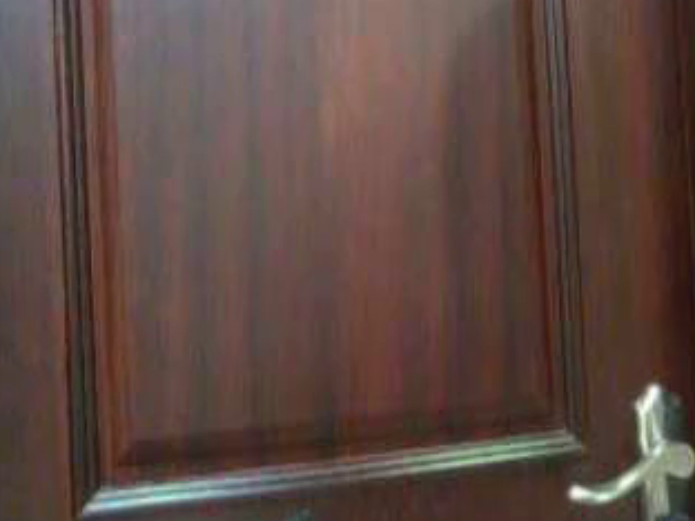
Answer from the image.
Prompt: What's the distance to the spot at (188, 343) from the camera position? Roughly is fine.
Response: 0.63 metres.

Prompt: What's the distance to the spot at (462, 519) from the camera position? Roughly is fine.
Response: 0.62 metres.

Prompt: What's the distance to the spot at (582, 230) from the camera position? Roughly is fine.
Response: 0.64 metres.

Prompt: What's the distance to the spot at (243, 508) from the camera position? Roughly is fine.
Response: 0.62 metres.

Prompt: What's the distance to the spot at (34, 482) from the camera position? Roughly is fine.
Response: 0.62 metres.

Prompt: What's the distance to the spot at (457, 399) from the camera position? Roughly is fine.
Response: 0.63 metres.

